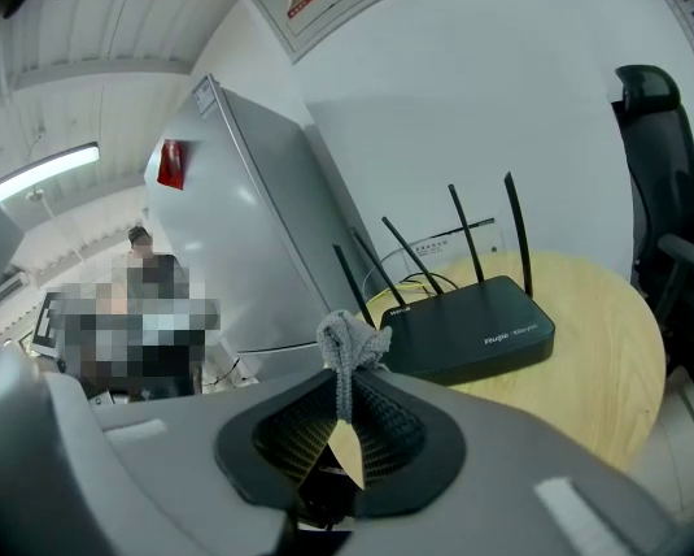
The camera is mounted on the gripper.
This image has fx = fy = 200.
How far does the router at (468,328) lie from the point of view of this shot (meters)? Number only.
0.227
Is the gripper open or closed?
Closed on something
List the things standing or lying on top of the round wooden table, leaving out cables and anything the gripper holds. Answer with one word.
Router
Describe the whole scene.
A wrist or hand-held camera looks out over its gripper into a white-walled room. A round wooden table, a tall silver cabinet or fridge and an office seat are in view. A partly pixelated person is in the background on the left, under a ceiling light.
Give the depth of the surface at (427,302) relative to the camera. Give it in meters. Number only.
0.328
